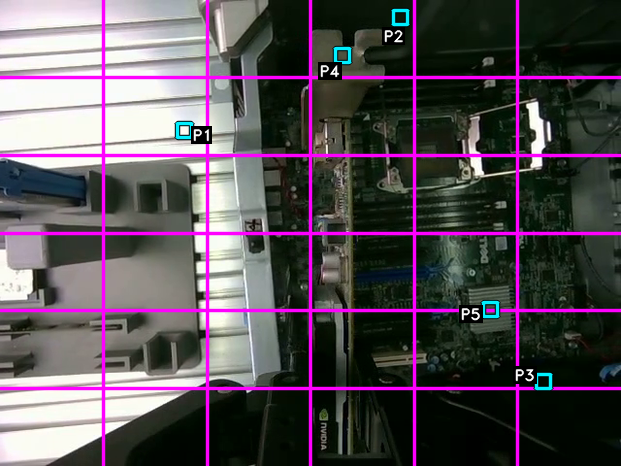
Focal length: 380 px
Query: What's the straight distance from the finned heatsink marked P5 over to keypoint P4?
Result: About 32.6 cm
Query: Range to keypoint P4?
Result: About 12.3 cm
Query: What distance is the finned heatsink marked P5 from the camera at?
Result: About 37.2 cm
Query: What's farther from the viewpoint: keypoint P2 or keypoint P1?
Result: Keypoint P1
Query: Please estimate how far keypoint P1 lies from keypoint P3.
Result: About 41.6 cm
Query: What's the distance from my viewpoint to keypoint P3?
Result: About 34.2 cm
